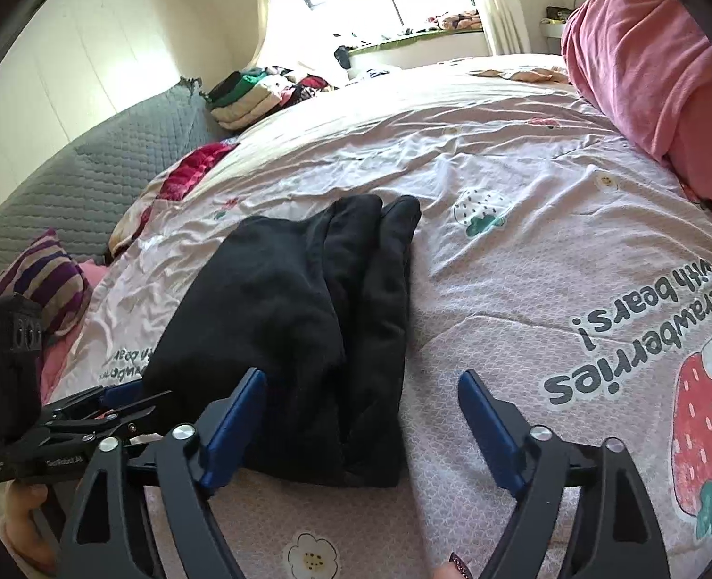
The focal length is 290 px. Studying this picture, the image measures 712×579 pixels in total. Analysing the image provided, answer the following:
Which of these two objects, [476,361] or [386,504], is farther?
[476,361]

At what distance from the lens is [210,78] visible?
5.757ft

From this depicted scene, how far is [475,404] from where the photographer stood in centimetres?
8.8

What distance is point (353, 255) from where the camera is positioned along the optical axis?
18.1 centimetres

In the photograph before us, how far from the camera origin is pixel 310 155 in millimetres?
527

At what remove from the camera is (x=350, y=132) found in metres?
0.525

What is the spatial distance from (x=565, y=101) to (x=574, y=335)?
51.5 cm

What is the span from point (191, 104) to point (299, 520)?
2.061m

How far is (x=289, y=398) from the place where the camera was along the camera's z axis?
0.413ft

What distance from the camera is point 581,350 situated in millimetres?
124

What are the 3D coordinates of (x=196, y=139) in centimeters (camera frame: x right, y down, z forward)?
(-95.4, -89.9, 137.3)

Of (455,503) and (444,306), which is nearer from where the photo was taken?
(455,503)

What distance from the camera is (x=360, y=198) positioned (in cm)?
22.6

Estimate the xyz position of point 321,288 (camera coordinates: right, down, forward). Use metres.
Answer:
(-0.019, -0.001, 0.163)

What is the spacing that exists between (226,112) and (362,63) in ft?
4.413

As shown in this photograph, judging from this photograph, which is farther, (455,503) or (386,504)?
(386,504)

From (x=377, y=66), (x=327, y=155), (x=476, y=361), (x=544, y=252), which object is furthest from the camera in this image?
(x=377, y=66)

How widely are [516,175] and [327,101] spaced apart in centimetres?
119.0

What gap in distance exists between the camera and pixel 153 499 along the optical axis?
14.7cm

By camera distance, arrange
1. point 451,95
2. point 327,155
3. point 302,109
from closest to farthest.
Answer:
point 327,155 → point 451,95 → point 302,109

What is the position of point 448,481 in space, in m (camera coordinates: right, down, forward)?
(0.040, 0.084, 0.102)

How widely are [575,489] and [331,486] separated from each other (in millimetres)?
119

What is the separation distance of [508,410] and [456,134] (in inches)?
16.21
